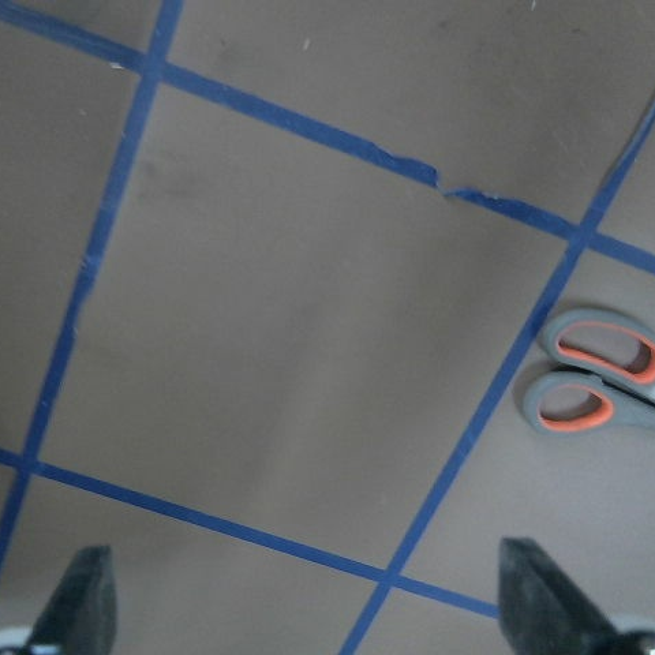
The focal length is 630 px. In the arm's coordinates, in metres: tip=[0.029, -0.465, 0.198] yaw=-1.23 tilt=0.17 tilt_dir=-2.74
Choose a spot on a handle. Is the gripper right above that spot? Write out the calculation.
Handle: at (651, 382)
Spot straight below the gripper: (274, 337)
Gap right in the image ≈ 0.209 m
Gap up in the image ≈ -0.030 m
Image right, in the arm's axes = (cos(yaw), sin(yaw)) = (cos(-1.23), sin(-1.23)) = (0.334, -0.942)
Image up, in the arm's axes = (-sin(yaw), cos(yaw)) = (0.942, 0.334)
Move = gap right × image right + gap up × image up = 0.209 × (0.334, -0.942) + (-0.030) × (0.942, 0.334) = (0.042, -0.207) m
Goal = tip + move = (0.029, -0.465) + (0.042, -0.207) = (0.071, -0.672) m
Distance to move = √(0.042² + (-0.207)²) = 0.211 m
Lined up (within 0.02 m)? 0.211 ≥ 0.02, so no
